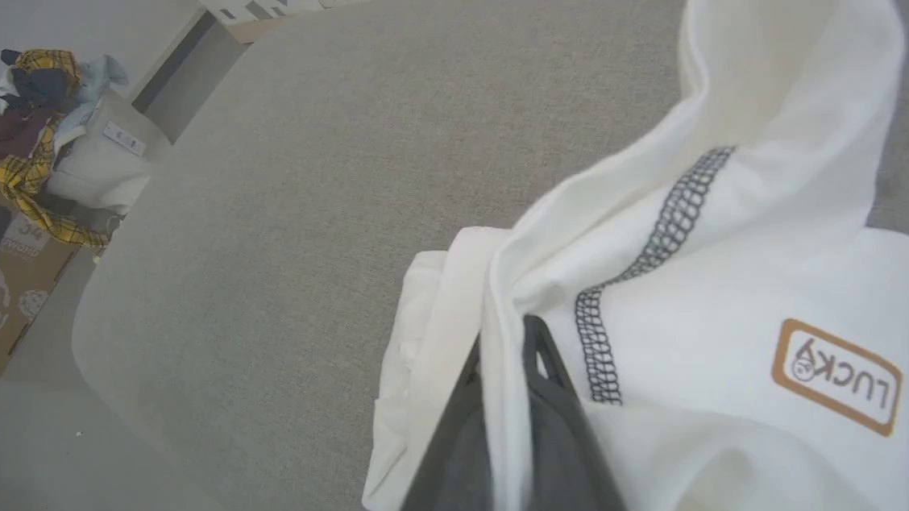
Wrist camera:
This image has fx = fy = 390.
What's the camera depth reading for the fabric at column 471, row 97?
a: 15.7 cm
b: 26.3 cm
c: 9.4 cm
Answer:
b
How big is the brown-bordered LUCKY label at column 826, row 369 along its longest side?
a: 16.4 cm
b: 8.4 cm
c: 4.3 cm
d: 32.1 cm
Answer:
c
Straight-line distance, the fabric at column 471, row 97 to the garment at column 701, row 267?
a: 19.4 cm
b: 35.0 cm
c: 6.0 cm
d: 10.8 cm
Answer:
a
